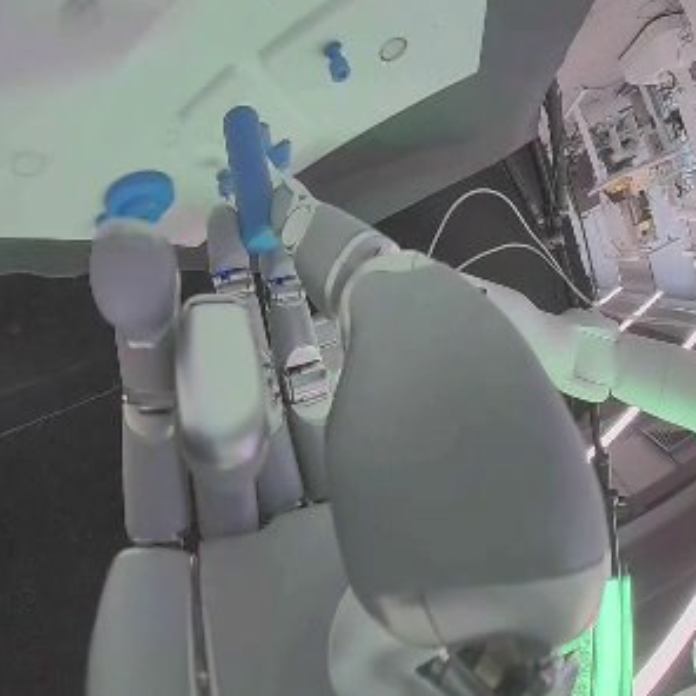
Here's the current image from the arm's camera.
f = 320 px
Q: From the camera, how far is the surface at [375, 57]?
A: The surface at [375, 57] lies at roughly 19.9 cm from the camera.
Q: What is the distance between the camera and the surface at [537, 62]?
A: Looking through the camera, the surface at [537, 62] is about 26.9 cm away.
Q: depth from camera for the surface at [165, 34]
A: The photo places the surface at [165, 34] at a depth of 11.8 cm.
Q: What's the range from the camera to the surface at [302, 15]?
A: Measured from the camera, the surface at [302, 15] is 14.3 cm away.
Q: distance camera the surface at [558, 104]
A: In this image, the depth of the surface at [558, 104] is roughly 50.0 cm.
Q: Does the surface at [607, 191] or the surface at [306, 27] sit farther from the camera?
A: Depth comparison of the surface at [607, 191] and the surface at [306, 27]: the farther is the surface at [607, 191].
